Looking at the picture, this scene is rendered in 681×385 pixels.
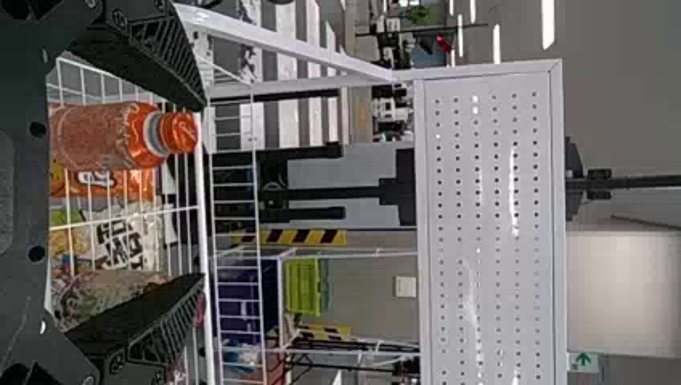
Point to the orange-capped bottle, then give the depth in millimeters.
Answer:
(119, 133), 299 millimeters

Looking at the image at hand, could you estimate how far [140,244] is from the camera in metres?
0.54

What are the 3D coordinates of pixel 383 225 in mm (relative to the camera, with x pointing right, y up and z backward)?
(268, -217, -2206)

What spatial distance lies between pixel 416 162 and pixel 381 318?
1897mm

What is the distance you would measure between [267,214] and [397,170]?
0.76m

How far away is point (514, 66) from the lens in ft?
1.49

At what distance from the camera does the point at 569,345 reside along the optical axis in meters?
1.95

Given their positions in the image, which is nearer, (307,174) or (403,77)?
(403,77)

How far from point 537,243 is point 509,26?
5.63m

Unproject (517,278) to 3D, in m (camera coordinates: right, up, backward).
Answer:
(0.243, -0.120, -0.474)

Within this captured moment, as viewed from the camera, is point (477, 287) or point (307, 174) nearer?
point (477, 287)

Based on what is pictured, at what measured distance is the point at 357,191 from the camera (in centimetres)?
143.6

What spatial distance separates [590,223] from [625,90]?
1072mm

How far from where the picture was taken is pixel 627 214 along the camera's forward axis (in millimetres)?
2229

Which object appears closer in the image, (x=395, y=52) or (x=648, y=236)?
(x=648, y=236)

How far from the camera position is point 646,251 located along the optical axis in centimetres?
186.4

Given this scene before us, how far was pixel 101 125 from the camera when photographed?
302mm

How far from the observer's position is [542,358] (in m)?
0.48
